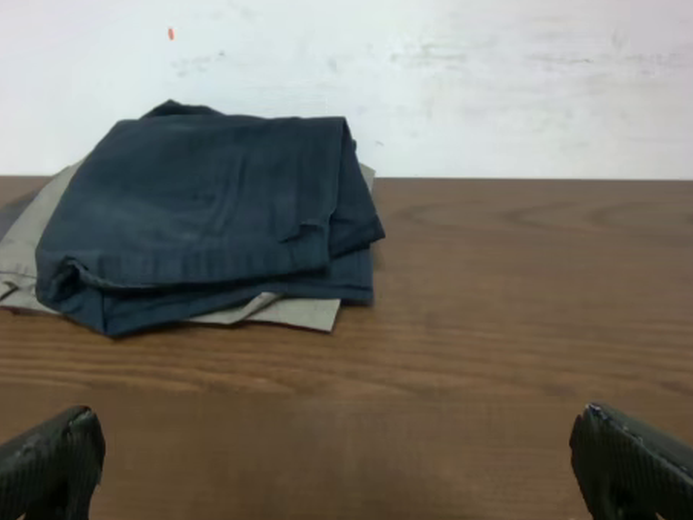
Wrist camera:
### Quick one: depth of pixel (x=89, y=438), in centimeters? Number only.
9.1

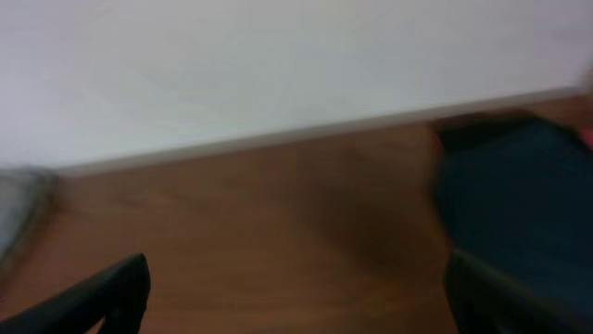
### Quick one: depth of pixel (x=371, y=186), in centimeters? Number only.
50.1

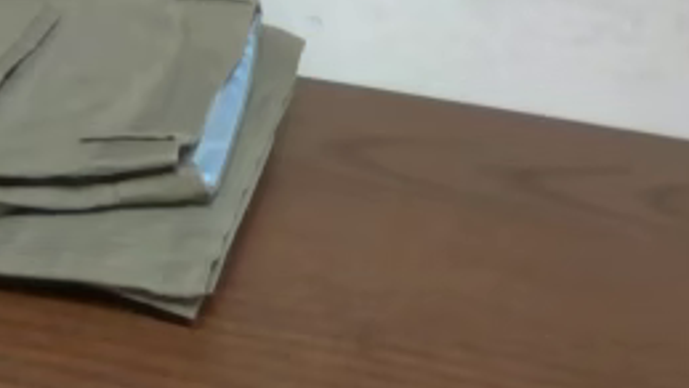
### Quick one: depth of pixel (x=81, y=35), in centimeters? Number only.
47.4

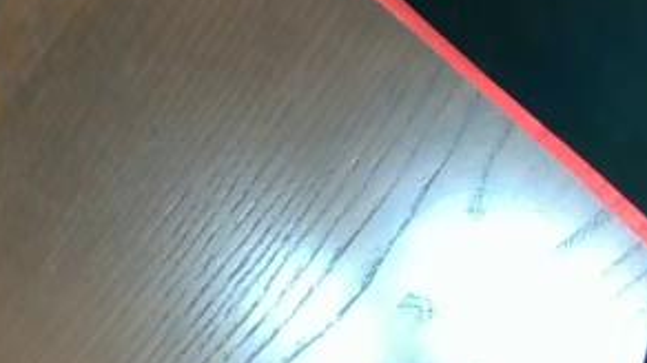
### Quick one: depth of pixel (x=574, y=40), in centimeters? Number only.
27.8

